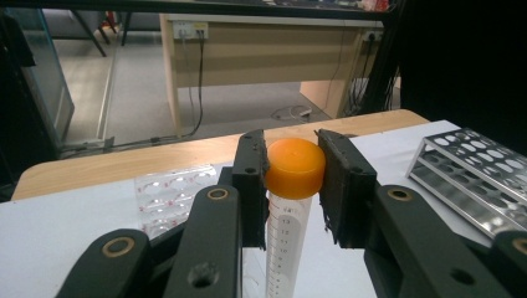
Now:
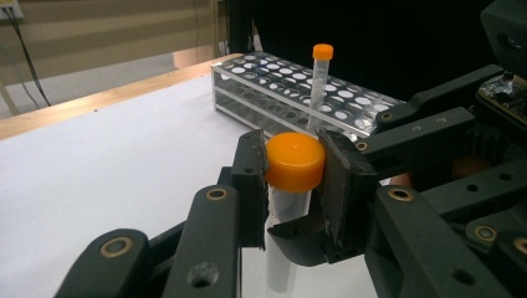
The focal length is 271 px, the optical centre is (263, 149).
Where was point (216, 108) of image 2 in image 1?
[409, 176]
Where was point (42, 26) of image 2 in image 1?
[218, 46]
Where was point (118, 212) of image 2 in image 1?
[343, 270]
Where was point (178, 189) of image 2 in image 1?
hidden
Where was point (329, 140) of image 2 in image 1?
on the gripper
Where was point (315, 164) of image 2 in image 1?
moved
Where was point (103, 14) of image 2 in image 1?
[264, 41]
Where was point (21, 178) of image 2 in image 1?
hidden
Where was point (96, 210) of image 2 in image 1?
[322, 260]
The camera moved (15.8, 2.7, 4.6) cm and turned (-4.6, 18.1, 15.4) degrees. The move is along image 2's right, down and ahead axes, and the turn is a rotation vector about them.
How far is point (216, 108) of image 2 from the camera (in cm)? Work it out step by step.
Match in image 1: (409, 176)
Lens distortion: small
With the camera's turn undone = (409, 176) rotated by (4.6, -18.1, -15.4) degrees = (312, 128)
Parallax in x = 312 - 216 = 96 px
Pixels from centre = 312 - 263 = 49 px
Depth = (focal length * move right - pixels from centre * move ahead) / parallax = (271 * 15.8 - 49 * 4.6) / 96 = (4281.8 - 225.4) / 96 = 4056.4 / 96 = 42.3 cm
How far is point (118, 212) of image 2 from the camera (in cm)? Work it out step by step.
Match in image 1: (343, 270)
Lens distortion: small
With the camera's turn undone = (343, 270) rotated by (4.6, -18.1, -15.4) degrees = (279, 227)
Parallax in x = 279 - 118 = 161 px
Pixels from centre = 279 - 263 = 16 px
Depth = (focal length * move right - pixels from centre * move ahead) / parallax = (271 * 15.8 - 16 * 4.6) / 161 = (4281.8 - 73.6) / 161 = 4208.2 / 161 = 26.1 cm
